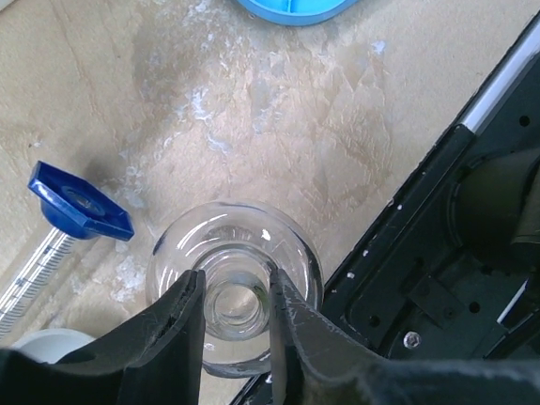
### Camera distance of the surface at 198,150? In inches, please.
8.9 in

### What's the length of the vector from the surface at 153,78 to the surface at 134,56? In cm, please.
1.6 cm

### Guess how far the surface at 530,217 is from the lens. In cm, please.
12.7 cm

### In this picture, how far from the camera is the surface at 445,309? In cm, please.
22.2 cm

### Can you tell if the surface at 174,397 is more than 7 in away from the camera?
no

